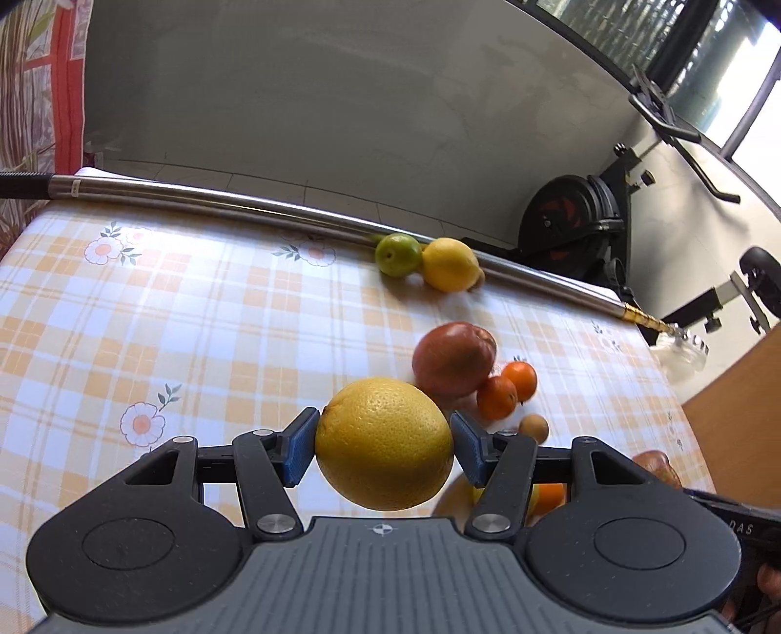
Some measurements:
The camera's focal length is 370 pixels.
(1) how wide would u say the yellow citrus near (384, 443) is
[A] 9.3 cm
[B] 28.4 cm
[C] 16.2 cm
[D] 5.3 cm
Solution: [D] 5.3 cm
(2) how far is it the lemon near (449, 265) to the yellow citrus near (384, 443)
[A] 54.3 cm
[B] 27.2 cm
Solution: [B] 27.2 cm
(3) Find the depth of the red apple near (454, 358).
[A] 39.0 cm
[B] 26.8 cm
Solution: [B] 26.8 cm
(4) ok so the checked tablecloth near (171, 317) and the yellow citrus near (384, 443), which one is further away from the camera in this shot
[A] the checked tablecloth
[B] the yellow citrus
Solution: [A] the checked tablecloth
